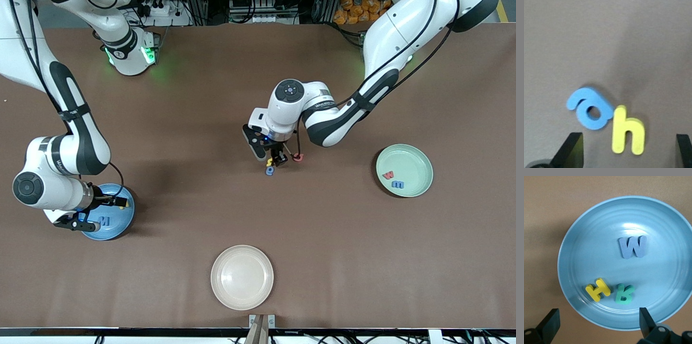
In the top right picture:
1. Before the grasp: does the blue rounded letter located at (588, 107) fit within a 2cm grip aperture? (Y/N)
N
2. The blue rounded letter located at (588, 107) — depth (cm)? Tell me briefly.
It's roughly 19.4cm from the lens.
